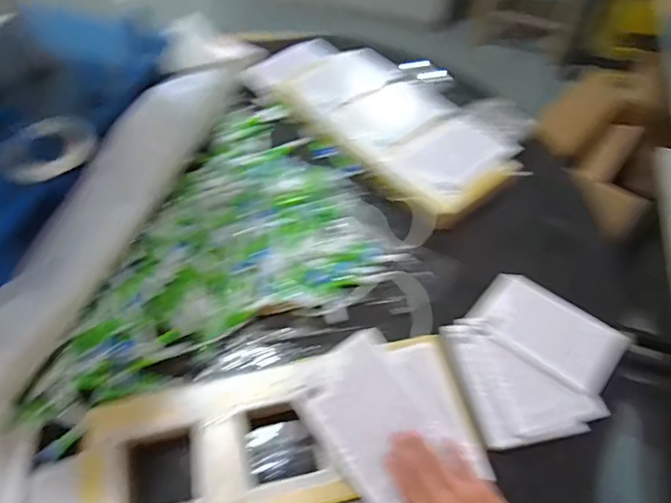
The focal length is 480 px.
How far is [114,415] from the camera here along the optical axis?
0.564 metres

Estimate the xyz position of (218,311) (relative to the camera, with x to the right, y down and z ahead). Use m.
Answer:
(-0.156, 0.084, 0.653)

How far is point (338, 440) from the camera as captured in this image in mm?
503

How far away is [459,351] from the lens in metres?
0.621

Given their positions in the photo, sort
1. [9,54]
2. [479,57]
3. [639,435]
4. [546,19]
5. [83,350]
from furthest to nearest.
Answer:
1. [479,57]
2. [546,19]
3. [639,435]
4. [9,54]
5. [83,350]

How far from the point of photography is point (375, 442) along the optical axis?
51.1cm

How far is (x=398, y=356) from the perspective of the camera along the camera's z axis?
557mm

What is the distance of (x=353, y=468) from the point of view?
50.1cm

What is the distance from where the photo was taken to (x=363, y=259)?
0.714 m

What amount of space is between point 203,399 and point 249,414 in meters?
0.060

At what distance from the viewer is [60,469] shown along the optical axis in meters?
0.551

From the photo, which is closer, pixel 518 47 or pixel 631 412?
pixel 631 412

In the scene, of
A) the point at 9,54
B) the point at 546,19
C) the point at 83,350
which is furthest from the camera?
the point at 546,19

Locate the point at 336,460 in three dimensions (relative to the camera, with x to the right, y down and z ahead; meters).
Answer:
(0.001, 0.226, 0.501)

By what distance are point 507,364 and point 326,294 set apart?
260 millimetres

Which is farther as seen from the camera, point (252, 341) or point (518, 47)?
point (518, 47)

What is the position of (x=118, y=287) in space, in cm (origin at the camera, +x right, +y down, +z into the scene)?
(-29.0, 5.2, 66.0)

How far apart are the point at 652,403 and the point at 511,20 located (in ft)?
6.163

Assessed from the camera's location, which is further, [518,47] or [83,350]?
[518,47]

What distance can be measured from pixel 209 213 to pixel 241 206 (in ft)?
0.158

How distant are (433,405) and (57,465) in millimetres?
440

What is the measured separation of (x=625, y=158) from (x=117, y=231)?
1.413 meters

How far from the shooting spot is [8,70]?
29.78 inches
